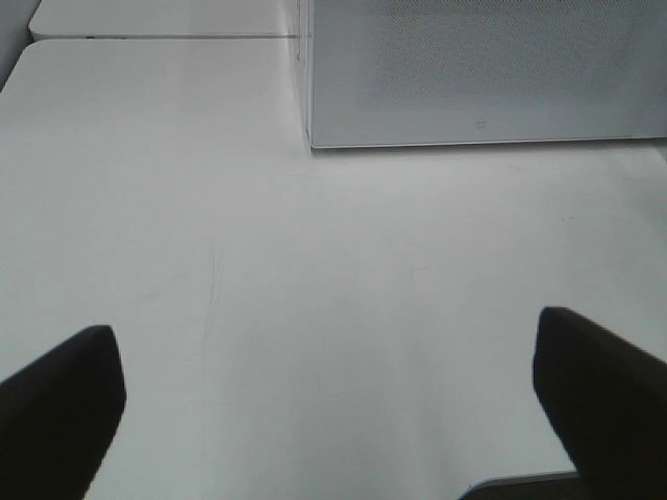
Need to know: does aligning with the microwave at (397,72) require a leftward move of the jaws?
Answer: No
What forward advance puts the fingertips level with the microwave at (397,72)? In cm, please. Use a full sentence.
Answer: In the gripper's forward direction, the gap from the tips to the microwave at (397,72) measures 39.5 cm.
